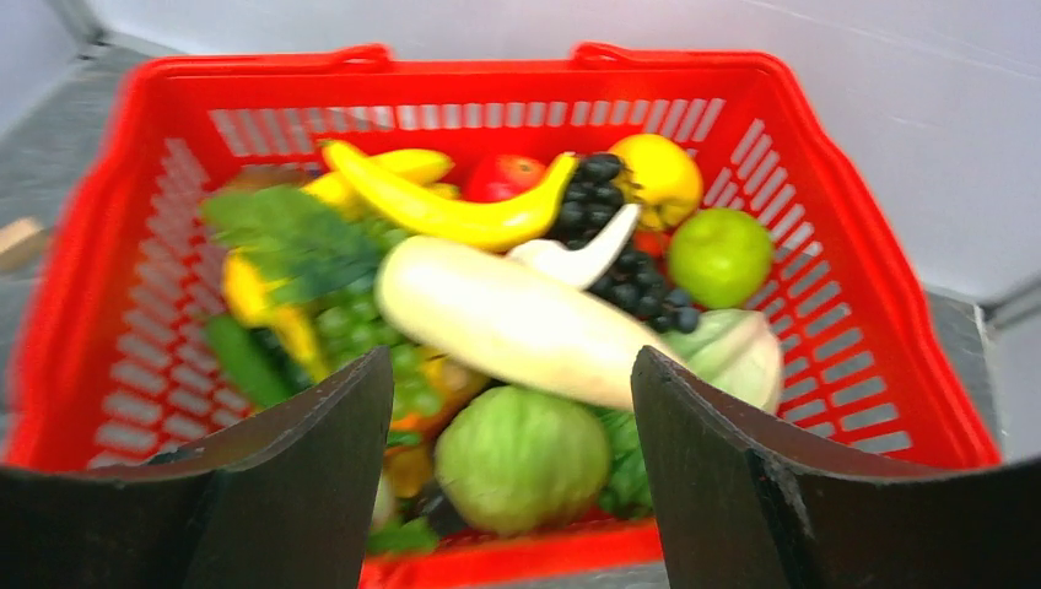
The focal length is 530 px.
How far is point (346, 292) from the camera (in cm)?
31.4
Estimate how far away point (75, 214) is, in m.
0.271
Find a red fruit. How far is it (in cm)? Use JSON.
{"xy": [507, 174], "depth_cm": 38.6}
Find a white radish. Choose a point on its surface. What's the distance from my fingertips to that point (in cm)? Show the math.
Where the fingertips would meet: at (512, 356), depth ≈ 15.0 cm
White radish: at (533, 331), depth ≈ 29.2 cm
Ahead = object depth - fingertip depth = 29.2 - 15.0 = 14.2 cm
Right of the fingertips ≈ 1.0 cm
Down from the fingertips ≈ 0.3 cm
Total distance = √(ahead² + right² + down²) = √(14.2² + 1.0² + 0.3²) = 14.2 cm
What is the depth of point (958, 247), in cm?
56.8
